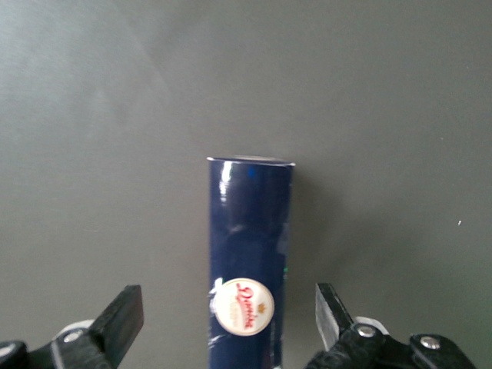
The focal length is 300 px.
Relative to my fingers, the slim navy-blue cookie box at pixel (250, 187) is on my right.
